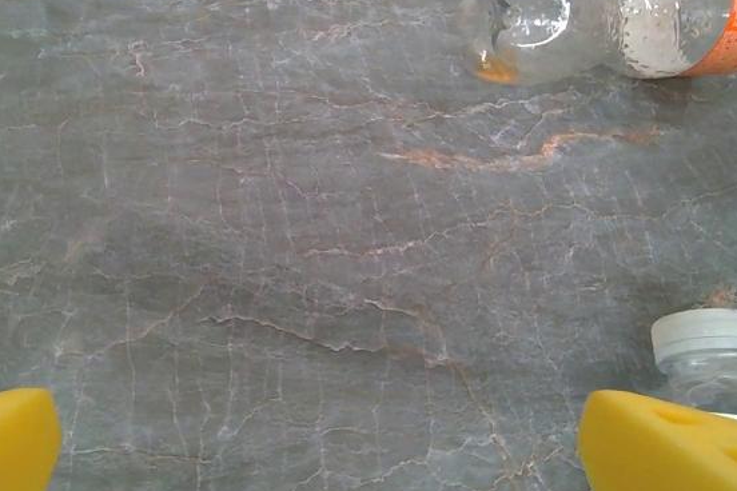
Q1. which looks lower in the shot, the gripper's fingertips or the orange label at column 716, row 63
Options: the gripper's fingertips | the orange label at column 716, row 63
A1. the gripper's fingertips

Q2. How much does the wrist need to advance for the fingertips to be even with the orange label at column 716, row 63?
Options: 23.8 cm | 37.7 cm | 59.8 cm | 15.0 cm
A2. 23.8 cm

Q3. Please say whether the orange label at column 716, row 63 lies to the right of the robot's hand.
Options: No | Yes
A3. Yes

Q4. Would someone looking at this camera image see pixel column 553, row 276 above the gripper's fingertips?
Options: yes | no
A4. yes

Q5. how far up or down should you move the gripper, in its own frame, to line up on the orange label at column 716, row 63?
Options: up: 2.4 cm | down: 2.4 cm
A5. up: 2.4 cm

